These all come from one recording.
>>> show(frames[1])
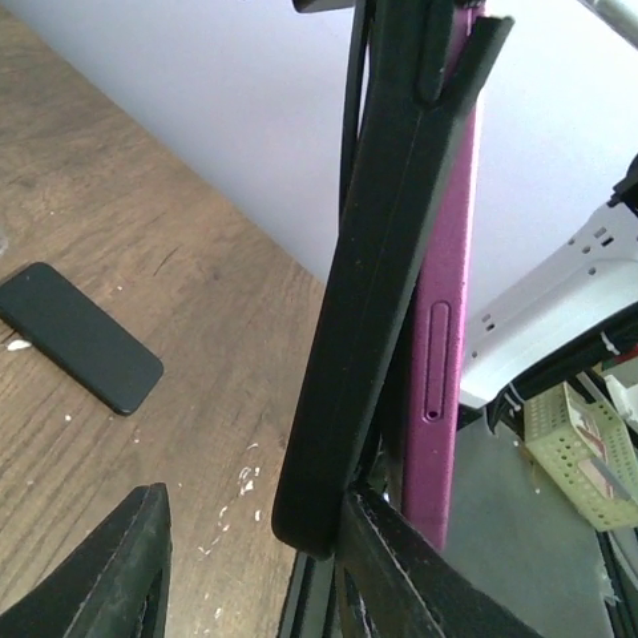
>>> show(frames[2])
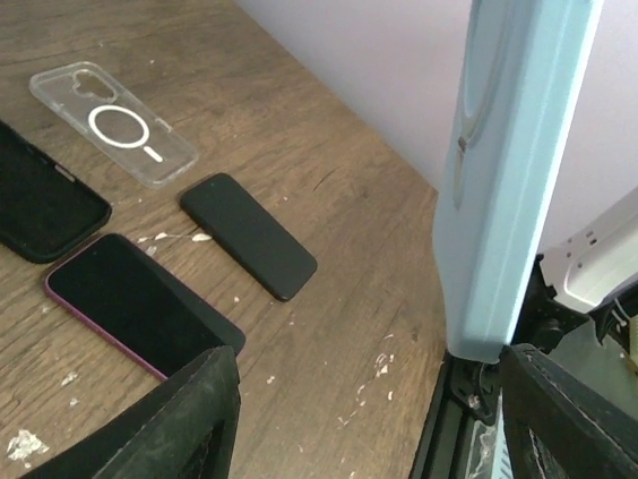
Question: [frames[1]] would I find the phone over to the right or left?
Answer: left

